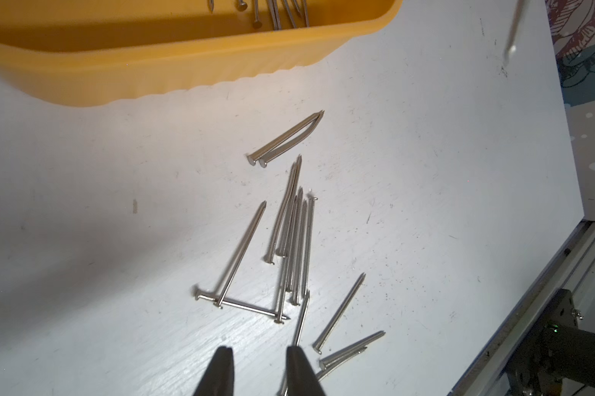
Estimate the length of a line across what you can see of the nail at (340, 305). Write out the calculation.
Actual size ≈ 6.9 cm
Opposite edges: (315, 350), (359, 275)
Size in pixels = √((359 − 315)² + (350 − 275)²) = 87 px
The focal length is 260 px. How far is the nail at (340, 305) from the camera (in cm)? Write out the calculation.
Distance = focal length × actual size ÷ size in pixels = 260 × 6.9 ÷ 87 = 20.6 cm
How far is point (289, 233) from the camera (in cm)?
19.3
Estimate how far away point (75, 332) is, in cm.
13.6
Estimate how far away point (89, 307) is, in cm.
13.9
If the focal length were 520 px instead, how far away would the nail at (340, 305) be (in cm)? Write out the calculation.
Distance = focal length × actual size ÷ size in pixels = 520 × 6.9 ÷ 87 = 41.2 cm
